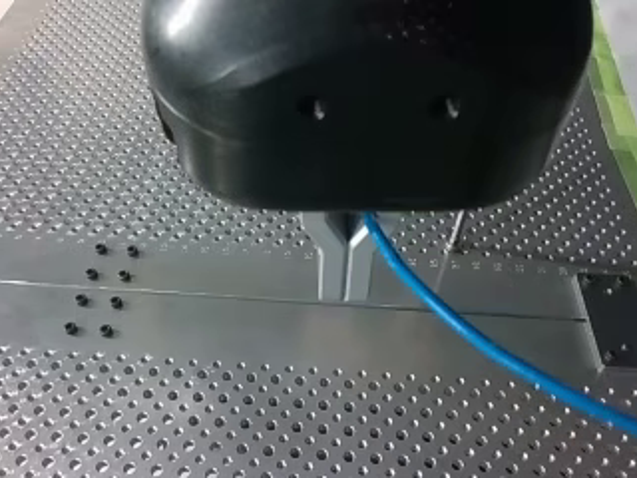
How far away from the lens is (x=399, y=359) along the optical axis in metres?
0.506

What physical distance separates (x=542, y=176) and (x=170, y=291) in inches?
16.34

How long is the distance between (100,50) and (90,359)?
475 millimetres

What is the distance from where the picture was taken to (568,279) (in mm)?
572

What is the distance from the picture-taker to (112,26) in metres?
0.839

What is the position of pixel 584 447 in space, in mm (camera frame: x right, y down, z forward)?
(201, 158, 462)

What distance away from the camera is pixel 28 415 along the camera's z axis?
457 mm

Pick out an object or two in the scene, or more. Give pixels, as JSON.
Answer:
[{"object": "blue cable", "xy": [488, 349]}]

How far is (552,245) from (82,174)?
1.597 feet

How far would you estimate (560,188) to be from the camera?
655mm

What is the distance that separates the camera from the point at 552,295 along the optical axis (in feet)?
1.833

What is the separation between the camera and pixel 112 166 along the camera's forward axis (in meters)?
0.651

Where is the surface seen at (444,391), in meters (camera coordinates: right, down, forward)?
(0.102, 0.123, 0.487)

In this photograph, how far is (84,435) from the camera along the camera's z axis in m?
0.450

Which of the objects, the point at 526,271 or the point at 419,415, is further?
the point at 526,271

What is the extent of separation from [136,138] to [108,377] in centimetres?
30.6

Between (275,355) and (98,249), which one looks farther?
(98,249)

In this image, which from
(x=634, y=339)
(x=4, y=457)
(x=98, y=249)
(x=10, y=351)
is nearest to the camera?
(x=4, y=457)
